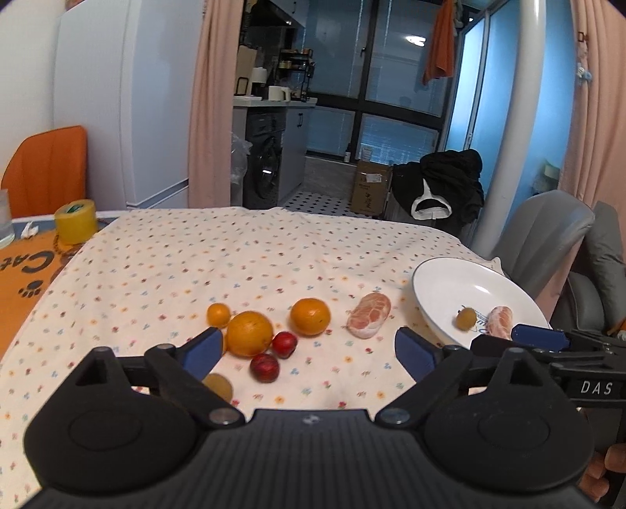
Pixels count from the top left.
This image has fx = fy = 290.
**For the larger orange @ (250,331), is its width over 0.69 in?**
Yes.

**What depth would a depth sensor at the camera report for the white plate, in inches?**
14.9 in.

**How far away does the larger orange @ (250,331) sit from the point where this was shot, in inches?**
9.6 in.

